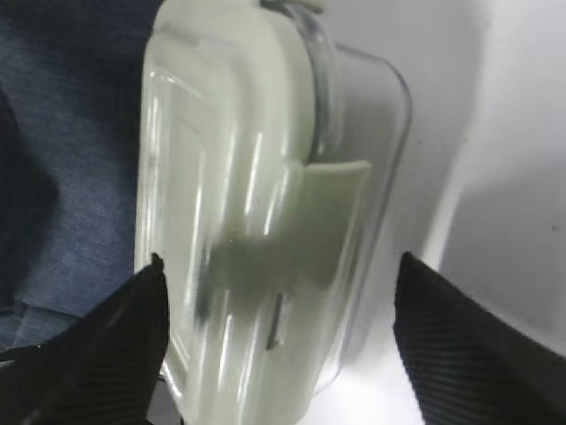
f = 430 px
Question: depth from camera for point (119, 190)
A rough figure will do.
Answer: about 20 cm

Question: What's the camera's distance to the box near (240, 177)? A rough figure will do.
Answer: about 10 cm

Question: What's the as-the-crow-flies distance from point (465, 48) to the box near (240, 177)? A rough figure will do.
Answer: about 8 cm

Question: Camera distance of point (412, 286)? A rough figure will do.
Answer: about 11 cm

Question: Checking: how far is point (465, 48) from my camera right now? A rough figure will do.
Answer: about 13 cm

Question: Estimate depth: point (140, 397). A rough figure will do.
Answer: about 10 cm

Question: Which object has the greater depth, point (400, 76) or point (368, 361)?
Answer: point (368, 361)

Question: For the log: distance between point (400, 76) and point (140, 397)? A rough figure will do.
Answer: about 12 cm

